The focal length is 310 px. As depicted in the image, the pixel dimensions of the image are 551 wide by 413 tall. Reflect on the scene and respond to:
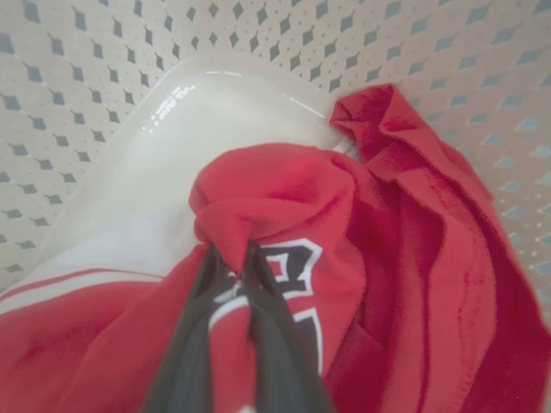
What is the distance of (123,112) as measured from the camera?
7.00 inches

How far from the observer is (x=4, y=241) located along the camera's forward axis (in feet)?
0.45

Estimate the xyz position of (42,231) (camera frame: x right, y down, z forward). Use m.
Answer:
(-0.131, 0.014, 0.159)

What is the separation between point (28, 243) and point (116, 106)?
3.58 inches

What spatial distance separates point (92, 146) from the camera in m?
0.17

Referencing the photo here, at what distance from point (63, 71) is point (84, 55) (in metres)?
0.01

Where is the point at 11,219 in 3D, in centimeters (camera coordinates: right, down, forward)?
(-13.0, 0.6, 13.7)

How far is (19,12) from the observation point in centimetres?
9.5

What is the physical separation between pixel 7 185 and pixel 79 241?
5.4cm

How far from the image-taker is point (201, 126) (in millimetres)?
201

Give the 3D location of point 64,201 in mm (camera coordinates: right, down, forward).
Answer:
(-122, -3, 166)

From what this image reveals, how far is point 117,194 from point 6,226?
0.06 metres

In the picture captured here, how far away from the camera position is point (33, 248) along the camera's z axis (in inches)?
6.20

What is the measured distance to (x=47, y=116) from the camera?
13.1 cm

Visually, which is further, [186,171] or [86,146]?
[186,171]

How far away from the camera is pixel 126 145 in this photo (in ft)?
0.62

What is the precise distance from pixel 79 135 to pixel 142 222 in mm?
59

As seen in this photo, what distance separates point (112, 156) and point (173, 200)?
47 mm

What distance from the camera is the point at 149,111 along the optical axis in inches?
7.60
